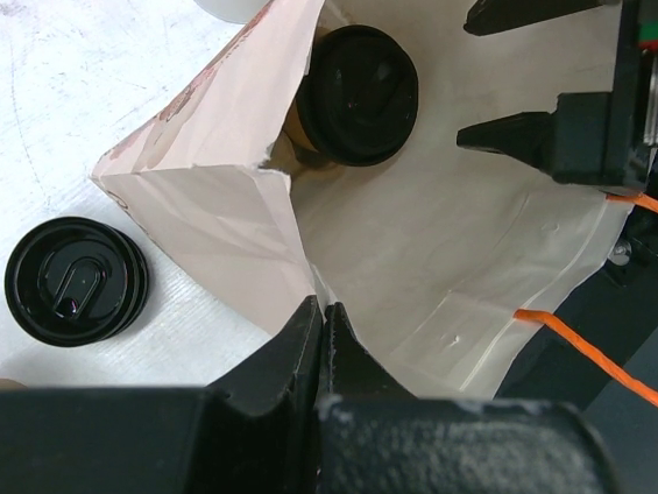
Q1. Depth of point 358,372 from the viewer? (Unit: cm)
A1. I'd say 8.6cm.

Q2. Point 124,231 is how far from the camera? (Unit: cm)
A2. About 37.2cm.

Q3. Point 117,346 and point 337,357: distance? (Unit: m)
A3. I get 0.319m.

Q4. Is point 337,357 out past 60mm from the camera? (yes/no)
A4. Yes

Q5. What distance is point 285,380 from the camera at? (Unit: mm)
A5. Close to 82mm.

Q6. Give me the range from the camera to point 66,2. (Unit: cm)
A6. Approximately 39.0cm.

